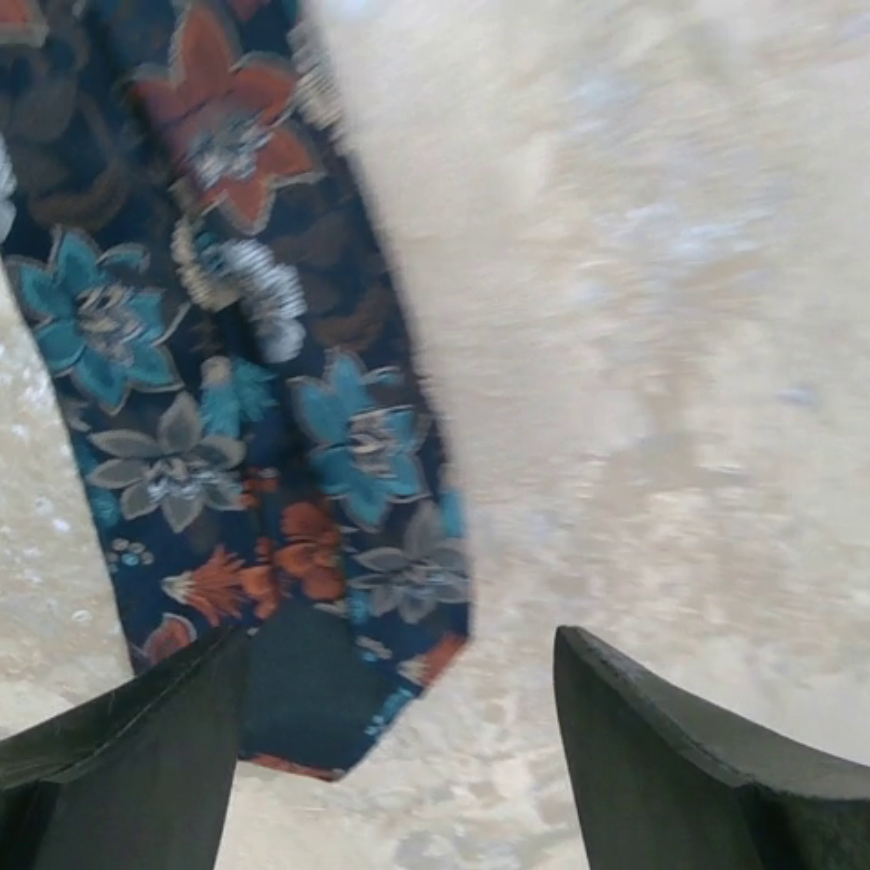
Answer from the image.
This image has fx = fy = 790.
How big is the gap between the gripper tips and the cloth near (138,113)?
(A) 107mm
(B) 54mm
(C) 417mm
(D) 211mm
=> A
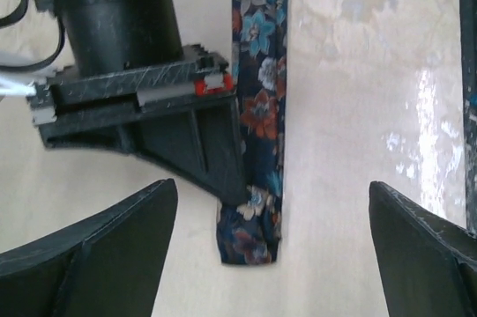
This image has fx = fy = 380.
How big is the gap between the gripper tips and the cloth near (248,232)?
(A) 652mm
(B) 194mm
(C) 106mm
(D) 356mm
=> C
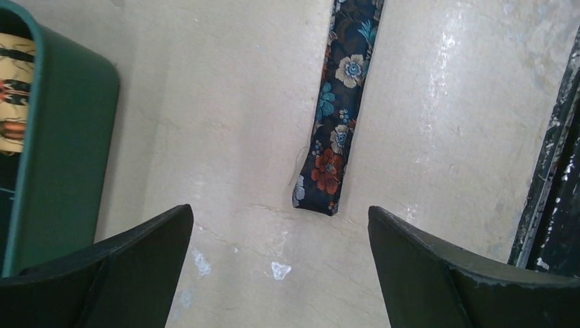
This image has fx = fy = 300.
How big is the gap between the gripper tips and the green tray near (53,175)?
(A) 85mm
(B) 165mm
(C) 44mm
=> B
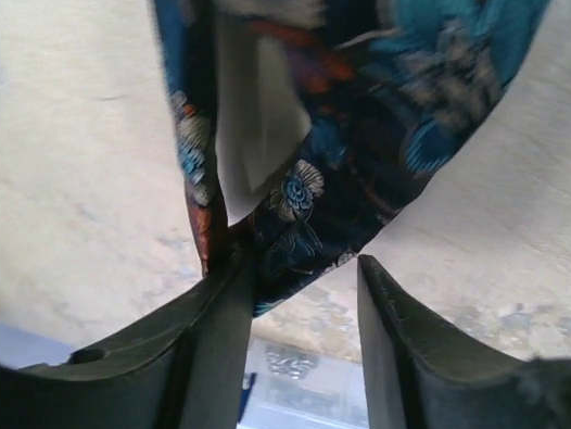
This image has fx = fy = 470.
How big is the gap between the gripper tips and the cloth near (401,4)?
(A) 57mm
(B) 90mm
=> B
